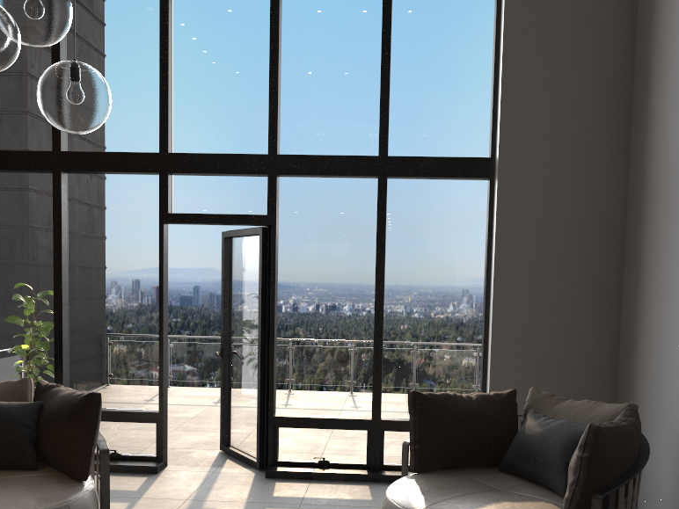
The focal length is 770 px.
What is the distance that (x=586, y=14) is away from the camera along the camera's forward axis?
582 centimetres

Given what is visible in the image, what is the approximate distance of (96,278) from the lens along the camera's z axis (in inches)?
248

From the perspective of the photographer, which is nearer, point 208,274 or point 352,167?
point 352,167

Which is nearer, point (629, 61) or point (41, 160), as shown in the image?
point (629, 61)

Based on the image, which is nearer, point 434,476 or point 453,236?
point 434,476

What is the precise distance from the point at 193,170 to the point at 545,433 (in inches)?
134

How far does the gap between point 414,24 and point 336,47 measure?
0.62 m

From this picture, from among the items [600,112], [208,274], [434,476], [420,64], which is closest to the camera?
[434,476]

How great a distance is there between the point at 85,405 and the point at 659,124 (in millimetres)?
3997

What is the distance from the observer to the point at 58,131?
6.24m

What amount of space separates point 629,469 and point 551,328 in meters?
2.03

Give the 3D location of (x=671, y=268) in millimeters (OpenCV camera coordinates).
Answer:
(2040, 88, 4722)

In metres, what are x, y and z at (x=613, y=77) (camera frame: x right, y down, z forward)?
(2.00, -1.28, 5.78)

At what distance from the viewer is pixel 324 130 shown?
244 inches

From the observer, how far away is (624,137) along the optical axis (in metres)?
5.76

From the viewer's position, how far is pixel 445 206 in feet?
20.0

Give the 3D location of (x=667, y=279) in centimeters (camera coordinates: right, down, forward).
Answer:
(204, 16, 479)

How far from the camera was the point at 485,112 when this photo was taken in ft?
20.0

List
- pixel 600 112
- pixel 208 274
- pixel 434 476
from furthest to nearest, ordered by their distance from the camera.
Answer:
pixel 208 274 > pixel 600 112 > pixel 434 476

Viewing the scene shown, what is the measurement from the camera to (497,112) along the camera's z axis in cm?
600

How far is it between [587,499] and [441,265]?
8.99ft

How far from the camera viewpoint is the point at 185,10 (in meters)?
6.31

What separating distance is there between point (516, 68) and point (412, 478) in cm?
316
